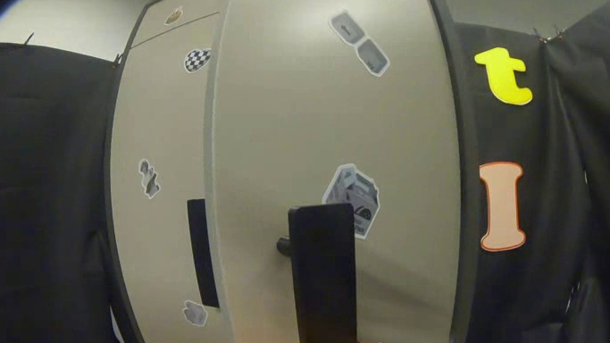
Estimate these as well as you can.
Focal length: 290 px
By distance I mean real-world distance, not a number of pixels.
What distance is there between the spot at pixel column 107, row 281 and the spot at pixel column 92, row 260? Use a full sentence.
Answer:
As the crow flies, the spot at pixel column 107, row 281 to the spot at pixel column 92, row 260 is 5.3 inches.
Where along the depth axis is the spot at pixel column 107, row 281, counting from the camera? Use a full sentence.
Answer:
The distance between the camera and the spot at pixel column 107, row 281 comes out to 39.1 inches.
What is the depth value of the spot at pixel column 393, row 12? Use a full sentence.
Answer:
The estimated depth of the spot at pixel column 393, row 12 from the camera is 11.6 inches.
